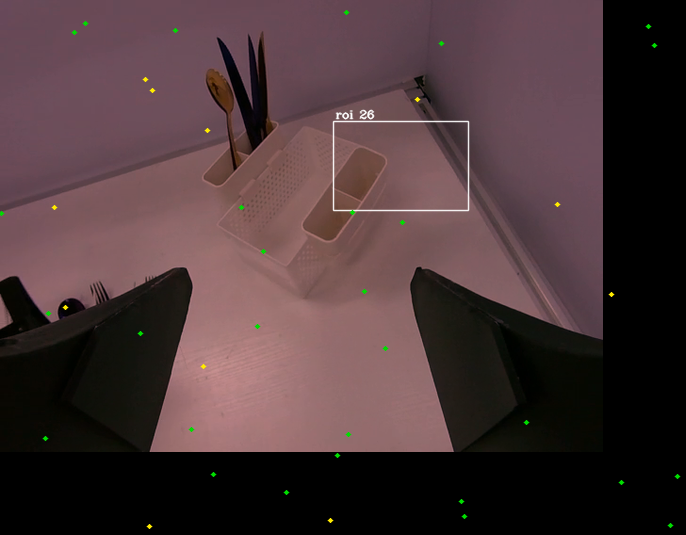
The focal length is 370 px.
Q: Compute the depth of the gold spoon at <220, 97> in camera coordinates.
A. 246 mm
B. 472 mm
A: B. 472 mm
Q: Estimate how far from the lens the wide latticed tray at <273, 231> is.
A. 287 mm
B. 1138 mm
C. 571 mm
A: C. 571 mm
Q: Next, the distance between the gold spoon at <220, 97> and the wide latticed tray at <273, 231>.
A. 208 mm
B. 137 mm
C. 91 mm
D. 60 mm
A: A. 208 mm
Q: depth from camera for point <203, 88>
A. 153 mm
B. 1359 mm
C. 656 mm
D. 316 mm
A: C. 656 mm
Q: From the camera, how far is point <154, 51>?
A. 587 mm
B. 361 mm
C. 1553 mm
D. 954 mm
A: A. 587 mm
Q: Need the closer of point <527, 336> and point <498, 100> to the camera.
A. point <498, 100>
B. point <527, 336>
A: B. point <527, 336>
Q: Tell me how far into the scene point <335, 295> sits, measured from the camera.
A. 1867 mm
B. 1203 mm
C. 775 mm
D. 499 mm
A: D. 499 mm
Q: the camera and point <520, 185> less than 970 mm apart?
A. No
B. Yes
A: B. Yes
